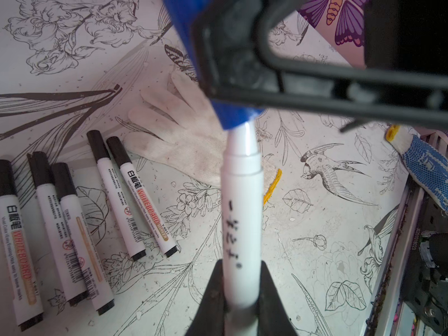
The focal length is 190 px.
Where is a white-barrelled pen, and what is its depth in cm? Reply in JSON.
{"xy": [242, 173], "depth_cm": 5.3}
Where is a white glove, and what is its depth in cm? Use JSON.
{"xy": [188, 146], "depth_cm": 24.4}
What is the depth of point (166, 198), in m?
0.22
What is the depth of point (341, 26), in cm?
46.1
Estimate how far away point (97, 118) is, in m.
0.22
